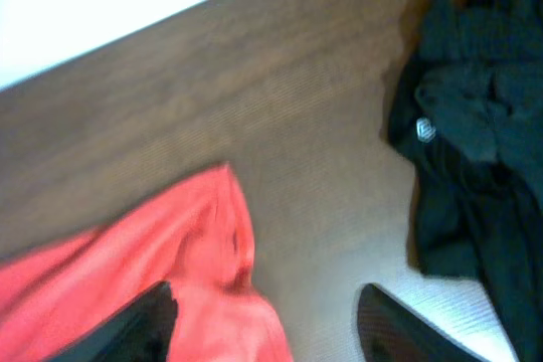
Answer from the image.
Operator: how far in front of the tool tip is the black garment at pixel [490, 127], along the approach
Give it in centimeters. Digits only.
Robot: 22.0
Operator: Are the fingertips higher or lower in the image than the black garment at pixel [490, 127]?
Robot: lower
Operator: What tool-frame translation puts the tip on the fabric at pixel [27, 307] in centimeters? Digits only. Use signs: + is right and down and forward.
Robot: -22.9, 17.0, 15.9
